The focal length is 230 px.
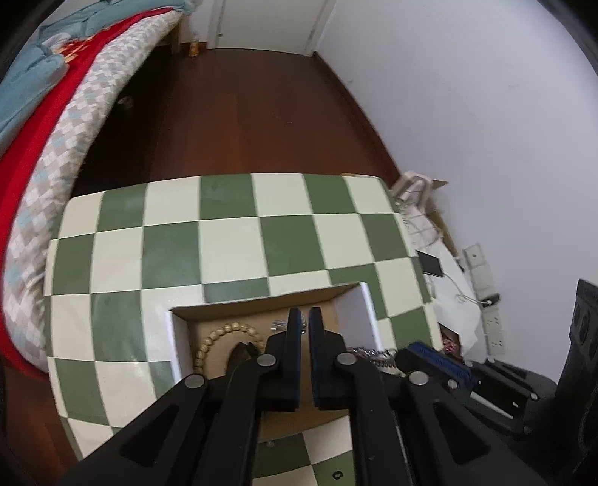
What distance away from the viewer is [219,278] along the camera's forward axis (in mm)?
248

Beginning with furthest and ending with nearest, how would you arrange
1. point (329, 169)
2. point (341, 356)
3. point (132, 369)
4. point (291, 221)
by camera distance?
1. point (329, 169)
2. point (291, 221)
3. point (132, 369)
4. point (341, 356)

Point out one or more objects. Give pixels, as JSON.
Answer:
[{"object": "bracelet", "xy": [216, 336]}, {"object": "chain", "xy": [371, 354]}]

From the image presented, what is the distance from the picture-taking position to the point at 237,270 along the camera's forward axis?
25.8 centimetres

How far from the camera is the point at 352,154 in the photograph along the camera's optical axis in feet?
3.733

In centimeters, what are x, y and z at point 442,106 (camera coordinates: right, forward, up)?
(60.5, 72.2, 59.1)

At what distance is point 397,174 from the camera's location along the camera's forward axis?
107.4cm

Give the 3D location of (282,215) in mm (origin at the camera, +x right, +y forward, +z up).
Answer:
(-23, 306, 37)

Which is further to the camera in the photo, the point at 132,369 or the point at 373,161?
the point at 373,161

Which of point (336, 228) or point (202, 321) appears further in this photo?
point (336, 228)

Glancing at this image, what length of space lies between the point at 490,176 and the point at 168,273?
0.953 meters

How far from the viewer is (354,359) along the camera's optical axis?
78 millimetres

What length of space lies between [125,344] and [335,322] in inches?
9.77

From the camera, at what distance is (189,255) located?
248mm

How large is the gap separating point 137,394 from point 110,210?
0.232 meters

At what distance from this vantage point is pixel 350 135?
47.64 inches

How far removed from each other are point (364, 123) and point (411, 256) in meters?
1.184

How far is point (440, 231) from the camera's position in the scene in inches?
31.29
